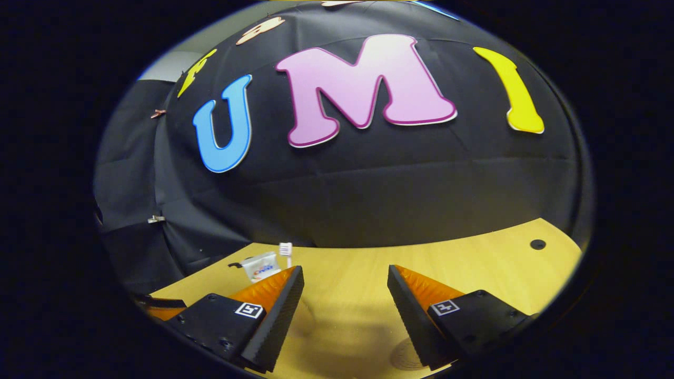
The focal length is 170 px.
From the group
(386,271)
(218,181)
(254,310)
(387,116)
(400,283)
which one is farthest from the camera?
(218,181)

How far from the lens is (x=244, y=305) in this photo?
64mm

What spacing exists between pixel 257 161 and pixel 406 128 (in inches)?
14.28

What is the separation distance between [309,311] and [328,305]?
0.123ft

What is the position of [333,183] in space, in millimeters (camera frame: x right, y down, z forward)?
(-10, -28, 374)

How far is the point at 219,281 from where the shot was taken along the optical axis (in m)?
0.311

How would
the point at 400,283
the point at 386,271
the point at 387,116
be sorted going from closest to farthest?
the point at 400,283
the point at 387,116
the point at 386,271

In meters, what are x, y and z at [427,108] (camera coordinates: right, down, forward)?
(0.171, -0.186, 0.252)

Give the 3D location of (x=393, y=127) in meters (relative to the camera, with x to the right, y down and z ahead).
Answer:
(0.106, -0.145, 0.289)

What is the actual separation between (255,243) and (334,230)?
1.153ft

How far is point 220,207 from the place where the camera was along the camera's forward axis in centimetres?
52.8

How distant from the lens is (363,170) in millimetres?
342

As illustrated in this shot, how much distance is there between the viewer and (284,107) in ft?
1.058

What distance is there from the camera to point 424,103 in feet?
0.819

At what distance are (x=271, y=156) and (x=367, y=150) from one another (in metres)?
0.227

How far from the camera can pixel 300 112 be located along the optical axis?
0.319 metres

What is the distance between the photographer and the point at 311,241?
480 mm

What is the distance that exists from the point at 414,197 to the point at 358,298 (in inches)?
10.04

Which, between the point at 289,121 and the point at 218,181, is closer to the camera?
the point at 289,121

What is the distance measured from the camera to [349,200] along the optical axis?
1.255 ft

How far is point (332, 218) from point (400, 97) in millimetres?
349

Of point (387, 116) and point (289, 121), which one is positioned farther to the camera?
point (289, 121)
